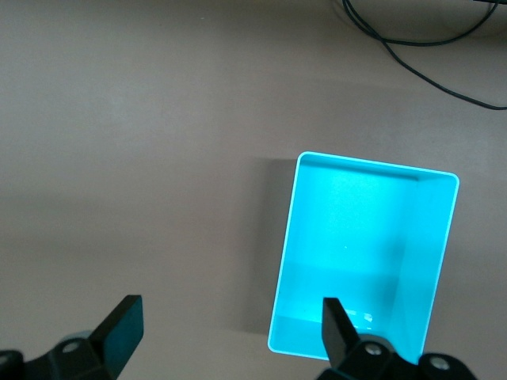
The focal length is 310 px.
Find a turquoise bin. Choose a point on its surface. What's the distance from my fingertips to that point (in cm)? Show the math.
Where the fingertips would meet: at (235, 302), depth ≈ 16.4 cm
Turquoise bin: at (368, 225), depth ≈ 54.5 cm
Forward = object depth - fingertip depth = 54.5 - 16.4 = 38.1 cm
Right of the fingertips ≈ 21.3 cm
Down from the fingertips ≈ 0.1 cm
Total distance = √(forward² + right² + down²) = √(38.1² + 21.3² + 0.1²) = 43.6 cm
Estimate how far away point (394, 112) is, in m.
0.528
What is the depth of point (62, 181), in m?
0.561
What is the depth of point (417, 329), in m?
0.490
